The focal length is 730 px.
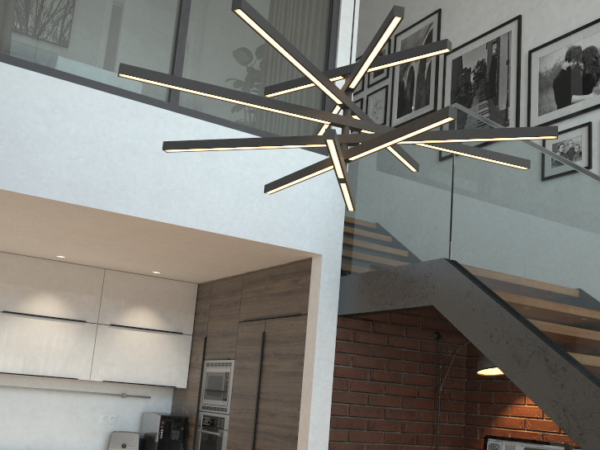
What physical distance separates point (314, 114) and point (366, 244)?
3033mm

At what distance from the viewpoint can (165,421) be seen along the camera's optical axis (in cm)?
620

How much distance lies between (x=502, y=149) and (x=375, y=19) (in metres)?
3.98

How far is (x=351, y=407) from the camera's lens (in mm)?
4898

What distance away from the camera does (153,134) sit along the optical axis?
4.47m

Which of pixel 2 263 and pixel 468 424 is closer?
pixel 468 424

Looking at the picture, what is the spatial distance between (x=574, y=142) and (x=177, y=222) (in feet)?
9.00

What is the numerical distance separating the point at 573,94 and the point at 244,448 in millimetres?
3473

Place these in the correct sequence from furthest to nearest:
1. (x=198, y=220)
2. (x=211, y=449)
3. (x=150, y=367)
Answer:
(x=211, y=449) > (x=150, y=367) > (x=198, y=220)

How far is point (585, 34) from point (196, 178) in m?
2.89

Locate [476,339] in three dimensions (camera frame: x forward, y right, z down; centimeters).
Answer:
(380, 93, 60)

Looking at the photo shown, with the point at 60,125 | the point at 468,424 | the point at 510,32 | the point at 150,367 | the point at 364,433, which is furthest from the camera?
the point at 150,367

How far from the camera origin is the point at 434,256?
14.1 feet

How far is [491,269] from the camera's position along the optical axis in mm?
3869

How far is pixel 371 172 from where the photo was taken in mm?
5018

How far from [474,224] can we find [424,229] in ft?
1.39

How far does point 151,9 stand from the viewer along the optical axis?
4.66m

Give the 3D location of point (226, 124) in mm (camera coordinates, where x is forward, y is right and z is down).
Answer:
(4777, -474, -650)

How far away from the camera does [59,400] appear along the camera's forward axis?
20.4ft

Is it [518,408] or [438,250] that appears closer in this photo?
[438,250]

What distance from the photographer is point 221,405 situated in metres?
5.85

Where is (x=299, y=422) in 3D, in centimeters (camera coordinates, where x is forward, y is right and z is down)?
(483, -1, 131)
